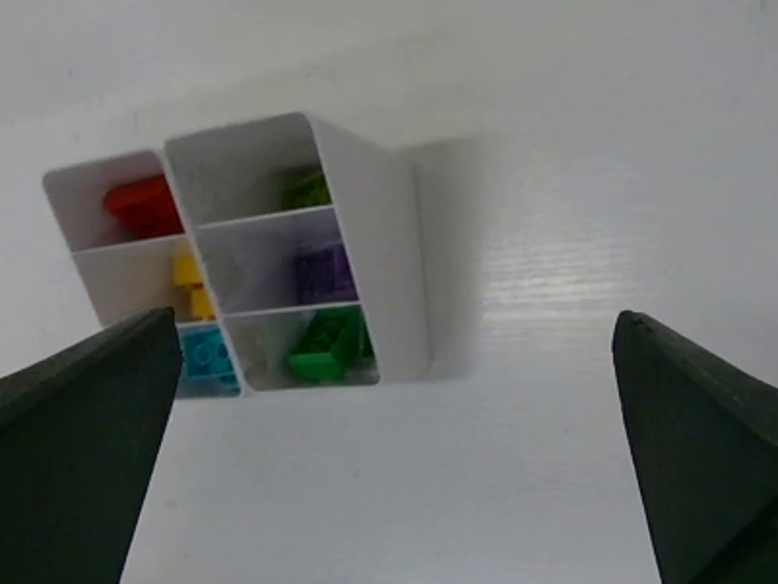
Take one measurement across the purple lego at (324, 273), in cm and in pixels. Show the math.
Real size ≈ 3.6 cm
Opposite edges: (322, 248), (327, 300)
Apparent size = √((327 − 322)² + (300 − 248)²) = 52 px
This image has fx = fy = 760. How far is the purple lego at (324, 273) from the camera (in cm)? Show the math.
Distance from the camera = focal length × real size ÷ apparent size = 760 × 3.6 ÷ 52 = 52.6 cm
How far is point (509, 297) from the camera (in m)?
0.468
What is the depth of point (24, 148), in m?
0.660
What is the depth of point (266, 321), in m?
0.481
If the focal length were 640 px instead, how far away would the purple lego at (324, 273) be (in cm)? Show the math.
Distance from the camera = focal length × real size ÷ apparent size = 640 × 3.6 ÷ 52 = 44.3 cm
